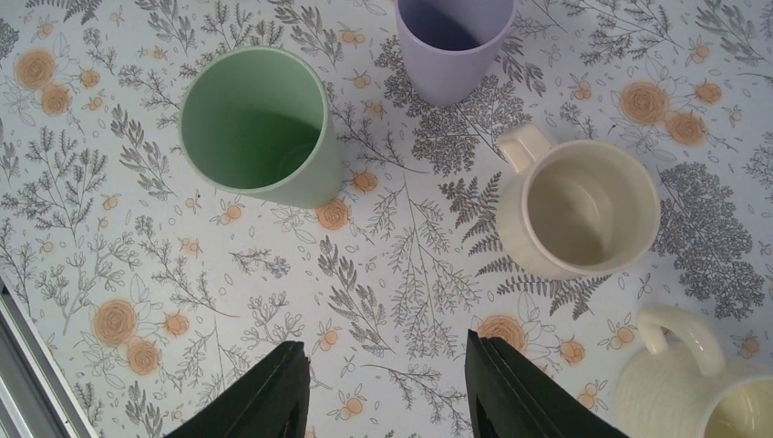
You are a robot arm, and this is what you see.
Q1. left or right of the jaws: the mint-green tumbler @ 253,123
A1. Left.

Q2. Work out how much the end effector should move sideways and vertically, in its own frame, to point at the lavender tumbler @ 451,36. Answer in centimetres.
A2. Right 4.4 cm, up 7.2 cm.

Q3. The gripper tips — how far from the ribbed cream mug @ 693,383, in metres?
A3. 0.248 m.

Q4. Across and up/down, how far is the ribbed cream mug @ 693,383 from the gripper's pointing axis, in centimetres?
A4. Right 18.6 cm, down 12.3 cm.

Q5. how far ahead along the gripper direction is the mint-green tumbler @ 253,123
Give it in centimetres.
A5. 21.4 cm.

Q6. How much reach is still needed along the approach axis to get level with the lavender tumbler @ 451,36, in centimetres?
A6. 29.4 cm.

